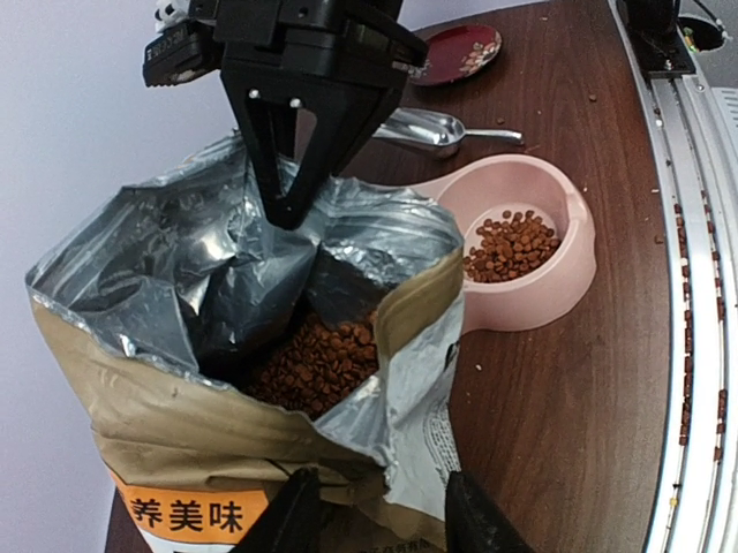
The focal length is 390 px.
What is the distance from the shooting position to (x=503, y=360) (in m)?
0.303

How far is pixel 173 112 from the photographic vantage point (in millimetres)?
627

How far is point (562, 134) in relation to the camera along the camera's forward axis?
0.363 meters

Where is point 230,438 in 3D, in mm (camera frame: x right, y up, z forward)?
(-34, -34, 79)

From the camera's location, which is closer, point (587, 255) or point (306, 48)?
point (306, 48)

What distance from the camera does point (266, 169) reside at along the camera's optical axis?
0.538ft

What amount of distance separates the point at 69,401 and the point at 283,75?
64.0 cm

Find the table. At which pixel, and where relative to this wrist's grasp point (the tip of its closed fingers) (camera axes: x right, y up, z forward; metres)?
(554,438), offset (0.130, -0.059, 0.163)

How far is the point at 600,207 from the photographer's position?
1.018ft

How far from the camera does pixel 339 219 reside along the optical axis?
17.6cm

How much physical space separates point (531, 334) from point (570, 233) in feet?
0.290

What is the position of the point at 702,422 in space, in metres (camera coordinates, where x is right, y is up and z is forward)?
(0.233, -0.096, 0.201)

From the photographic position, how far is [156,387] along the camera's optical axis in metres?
0.073

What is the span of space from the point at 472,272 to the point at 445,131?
6.58 inches

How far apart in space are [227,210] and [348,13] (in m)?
0.110

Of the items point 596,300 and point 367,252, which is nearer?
point 367,252

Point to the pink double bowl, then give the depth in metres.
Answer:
[542, 304], 0.280 metres

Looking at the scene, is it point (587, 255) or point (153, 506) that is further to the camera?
point (587, 255)

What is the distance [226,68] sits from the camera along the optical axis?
13.3cm
